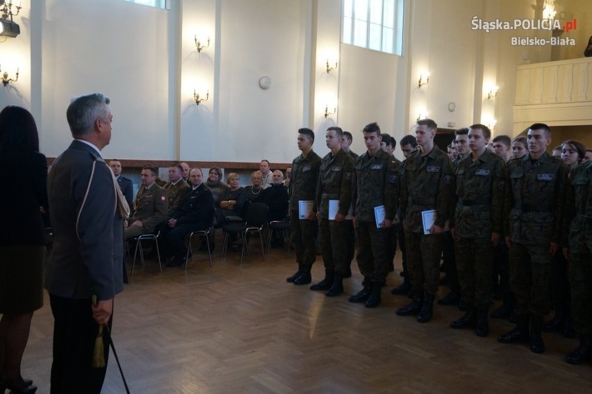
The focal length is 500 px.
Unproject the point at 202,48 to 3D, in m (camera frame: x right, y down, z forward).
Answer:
(-1.62, -2.58, 8.68)

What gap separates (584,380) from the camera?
3.29 metres

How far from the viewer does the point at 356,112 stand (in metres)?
11.1

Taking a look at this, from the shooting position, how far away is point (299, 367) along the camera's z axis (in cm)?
336

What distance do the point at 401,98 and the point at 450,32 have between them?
237cm

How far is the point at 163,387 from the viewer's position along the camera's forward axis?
3029 mm

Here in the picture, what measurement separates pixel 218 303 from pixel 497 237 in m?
2.63

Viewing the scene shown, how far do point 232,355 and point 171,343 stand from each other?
20.9 inches

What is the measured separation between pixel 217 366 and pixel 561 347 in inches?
105

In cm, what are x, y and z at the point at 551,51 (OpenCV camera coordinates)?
(714, -406, 1398)

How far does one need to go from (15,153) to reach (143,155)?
583 centimetres

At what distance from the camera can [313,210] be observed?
5.45m

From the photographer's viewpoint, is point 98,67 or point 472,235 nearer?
point 472,235

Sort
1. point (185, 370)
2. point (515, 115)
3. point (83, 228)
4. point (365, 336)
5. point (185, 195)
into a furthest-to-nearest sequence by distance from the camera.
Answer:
point (515, 115) → point (185, 195) → point (365, 336) → point (185, 370) → point (83, 228)

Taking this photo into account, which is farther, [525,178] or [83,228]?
[525,178]

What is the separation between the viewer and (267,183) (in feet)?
26.8

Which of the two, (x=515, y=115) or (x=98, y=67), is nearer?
(x=98, y=67)

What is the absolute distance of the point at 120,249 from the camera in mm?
2215

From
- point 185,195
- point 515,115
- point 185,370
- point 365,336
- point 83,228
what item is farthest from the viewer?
point 515,115

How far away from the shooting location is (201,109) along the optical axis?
8.80 metres

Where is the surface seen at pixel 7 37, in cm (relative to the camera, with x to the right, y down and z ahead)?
(-391, -217, 678)

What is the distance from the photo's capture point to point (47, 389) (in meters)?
2.95

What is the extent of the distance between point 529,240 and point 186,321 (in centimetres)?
285
